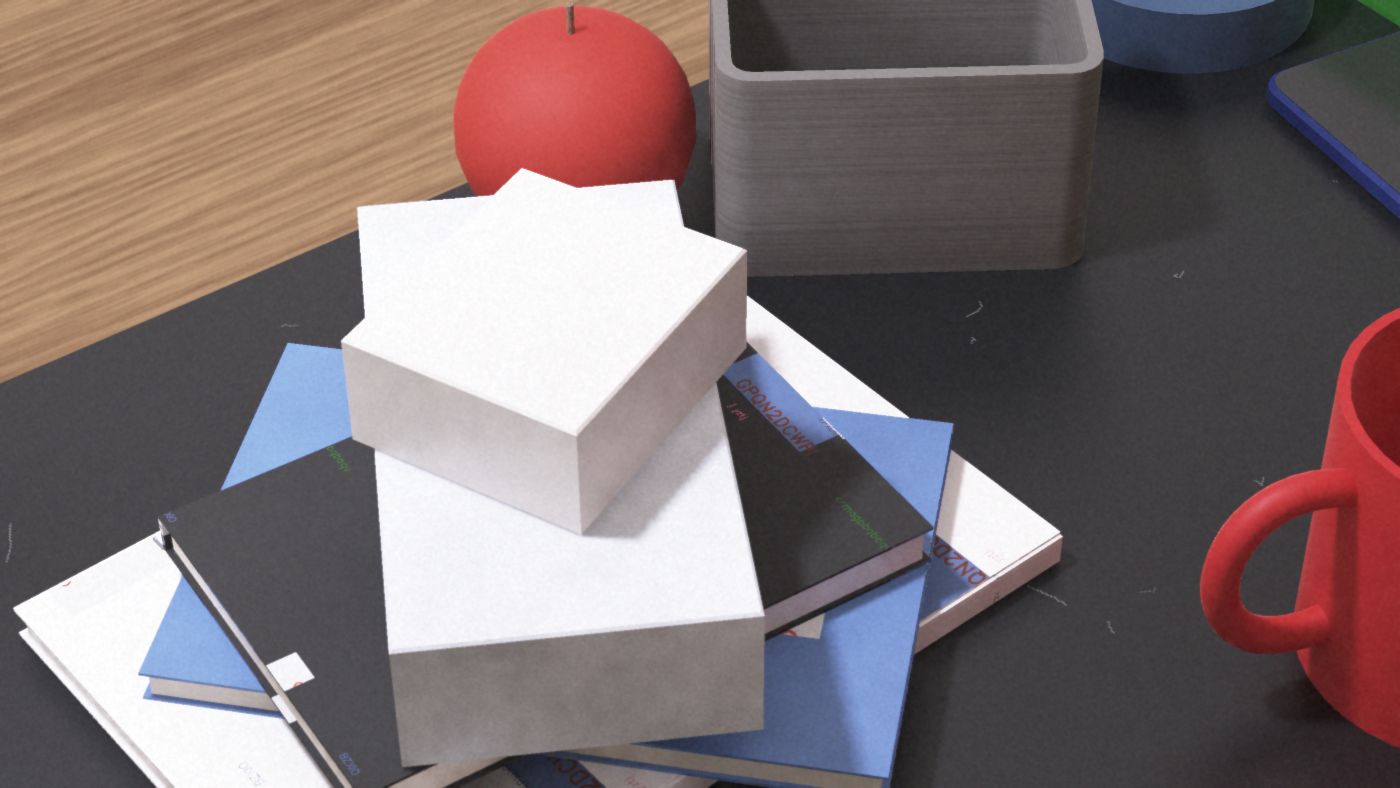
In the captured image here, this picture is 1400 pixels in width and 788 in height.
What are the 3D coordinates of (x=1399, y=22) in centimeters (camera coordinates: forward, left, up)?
(107.0, -26.2, 13.9)

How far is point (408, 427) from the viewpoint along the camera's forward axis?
0.70 meters

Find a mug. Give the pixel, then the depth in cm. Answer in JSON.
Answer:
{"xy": [1341, 548], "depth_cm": 72.5}

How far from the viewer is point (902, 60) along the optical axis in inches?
36.78

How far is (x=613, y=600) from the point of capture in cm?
67.9

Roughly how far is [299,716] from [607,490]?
99 mm

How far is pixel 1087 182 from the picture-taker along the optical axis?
874 mm

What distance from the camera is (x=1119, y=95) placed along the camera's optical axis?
0.96 m

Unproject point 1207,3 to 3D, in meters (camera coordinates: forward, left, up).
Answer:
(0.957, -0.170, 0.131)

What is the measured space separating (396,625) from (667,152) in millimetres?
241

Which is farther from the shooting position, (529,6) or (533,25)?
(529,6)

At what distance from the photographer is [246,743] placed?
73.2cm

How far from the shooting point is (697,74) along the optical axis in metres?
2.53

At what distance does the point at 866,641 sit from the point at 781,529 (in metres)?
0.04

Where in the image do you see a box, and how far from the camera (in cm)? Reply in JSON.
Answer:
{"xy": [547, 348], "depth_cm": 69.5}

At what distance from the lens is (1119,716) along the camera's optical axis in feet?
2.47

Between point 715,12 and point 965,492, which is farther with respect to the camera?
point 715,12

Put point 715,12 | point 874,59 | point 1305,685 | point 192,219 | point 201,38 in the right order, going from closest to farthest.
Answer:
point 1305,685
point 715,12
point 874,59
point 192,219
point 201,38

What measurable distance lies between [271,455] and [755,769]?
17.3cm
